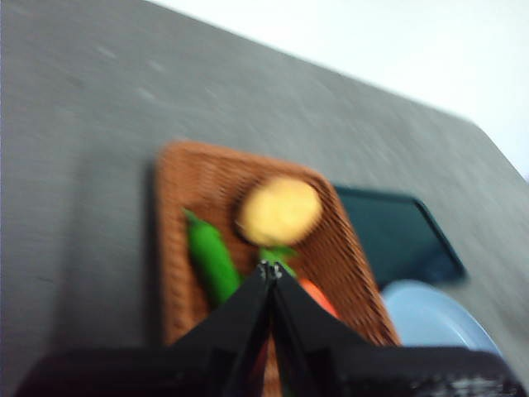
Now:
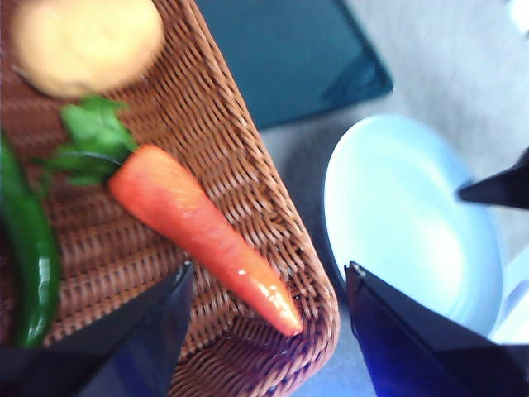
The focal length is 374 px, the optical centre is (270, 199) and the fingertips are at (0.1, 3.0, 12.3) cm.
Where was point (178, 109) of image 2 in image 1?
[319, 266]
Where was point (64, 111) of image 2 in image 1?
[258, 251]
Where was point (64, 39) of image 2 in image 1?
[272, 209]
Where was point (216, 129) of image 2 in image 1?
[347, 282]
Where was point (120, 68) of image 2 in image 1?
[296, 232]
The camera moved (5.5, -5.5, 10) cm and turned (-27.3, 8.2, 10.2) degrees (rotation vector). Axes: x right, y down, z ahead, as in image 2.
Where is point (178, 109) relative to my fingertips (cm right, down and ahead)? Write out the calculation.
In image 1: (319, 266)
Lens distortion: small
Without the rotation = (319, 266) rotated by (27.3, -8.2, -10.2) degrees = (260, 79)
Shift in x = 260 - 178 = 82 px
Pixels from centre = 260 - 270 = -10 px
Depth = (focal length * move right - pixels from centre * move ahead) / shift = (374 * 5.5 - (-10) * 10) / 82 = (2057 - (-100)) / 82 = 2157 / 82 = 26.3 cm
Right of the camera = (x - centre x) * depth / focal length = (178 - 270) * 26.3 / 374 = -6.5 cm
Down from the camera = (y - centre y) * depth / focal length = (109 - 199) * 26.3 / 374 = -6.3 cm
Offset = (right, down, depth) - fingertips = (-6.5, -6.3, 26.3) - (0.1, 3.0, 12.3) = (-6.6, -9.3, 14.0) cm
Between the fingers? no
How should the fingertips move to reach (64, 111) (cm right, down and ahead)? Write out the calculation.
In image 1: (258, 251)
Lens distortion: small
Without the rotation = (258, 251) rotated by (27.3, -8.2, -10.2) degrees = (194, 74)
Shift in x = 194 - 64 = 130 px
Pixels from centre = 194 - 270 = -76 px
Depth = (focal length * move right - pixels from centre * move ahead) / shift = (374 * 5.5 - (-76) * 10) / 130 = (2057 - (-760)) / 130 = 2817 / 130 = 21.7 cm
Right of the camera ~ -11.8 cm
Down from the camera ~ -5.1 cm
Offset = (right, down, depth) - fingertips = (-11.8, -5.1, 21.7) - (0.1, 3.0, 12.3) = (-11.9, -8.1, 9.4) cm
Between the fingers? no
